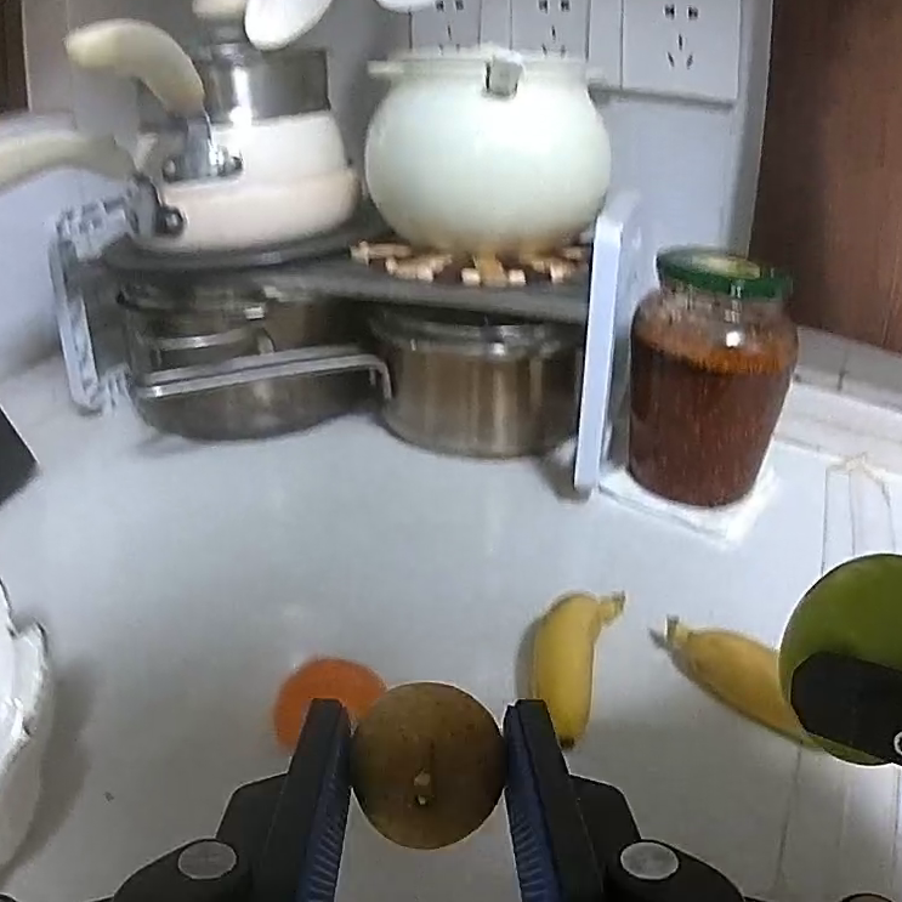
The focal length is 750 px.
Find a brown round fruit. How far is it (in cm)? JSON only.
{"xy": [426, 765], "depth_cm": 11.0}
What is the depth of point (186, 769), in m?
0.283
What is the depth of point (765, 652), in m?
0.297
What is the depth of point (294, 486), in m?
0.469
